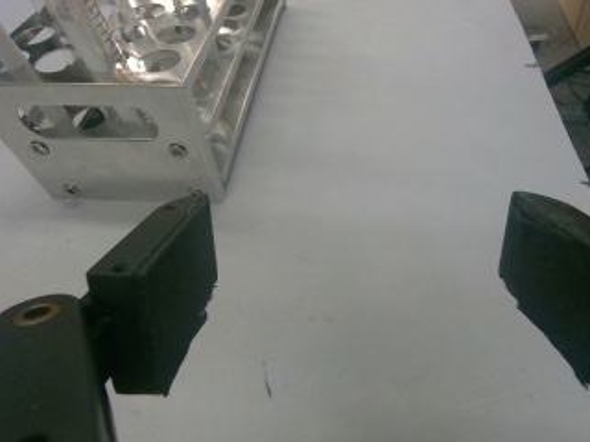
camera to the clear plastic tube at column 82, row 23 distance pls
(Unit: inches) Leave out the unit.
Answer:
6.4
